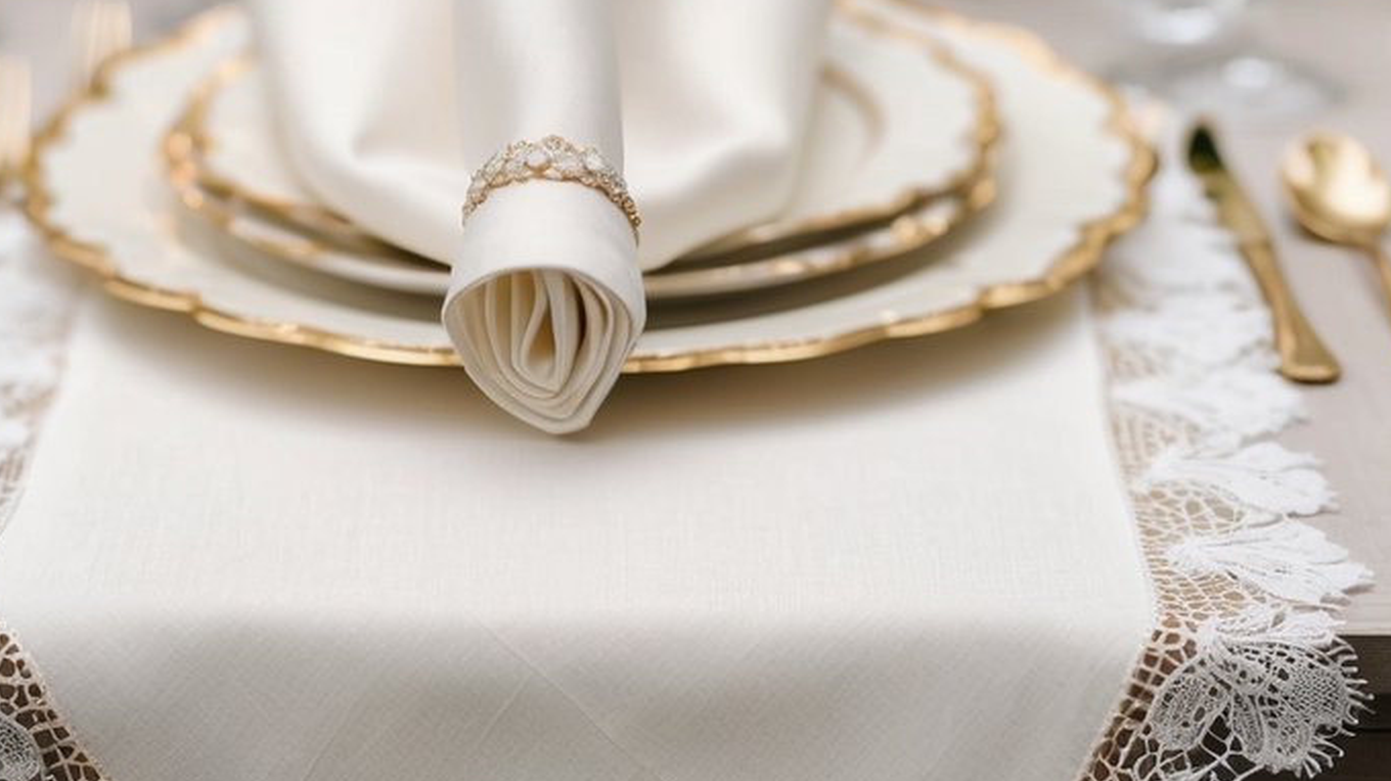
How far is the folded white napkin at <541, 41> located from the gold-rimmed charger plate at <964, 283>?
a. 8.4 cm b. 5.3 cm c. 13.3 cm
c
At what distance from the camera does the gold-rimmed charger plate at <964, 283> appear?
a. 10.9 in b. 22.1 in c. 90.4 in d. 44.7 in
d
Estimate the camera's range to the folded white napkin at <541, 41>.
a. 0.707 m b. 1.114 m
b
